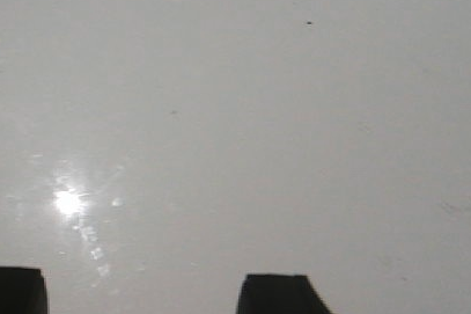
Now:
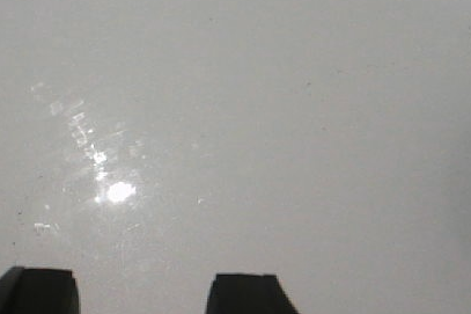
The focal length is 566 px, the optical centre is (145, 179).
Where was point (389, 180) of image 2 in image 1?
out of view
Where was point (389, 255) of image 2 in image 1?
out of view
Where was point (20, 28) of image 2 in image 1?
out of view
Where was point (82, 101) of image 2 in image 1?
out of view
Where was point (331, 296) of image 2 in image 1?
out of view
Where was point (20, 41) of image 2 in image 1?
out of view
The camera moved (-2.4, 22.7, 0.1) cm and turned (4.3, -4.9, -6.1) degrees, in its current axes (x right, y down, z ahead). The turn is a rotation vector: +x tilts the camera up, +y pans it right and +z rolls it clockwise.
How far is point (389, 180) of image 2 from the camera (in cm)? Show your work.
In image 1: out of view, so can't triangulate
Depth by eye ≈ 36.1 cm
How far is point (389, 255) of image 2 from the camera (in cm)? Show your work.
In image 1: out of view, so can't triangulate
Depth by eye ≈ 33.6 cm
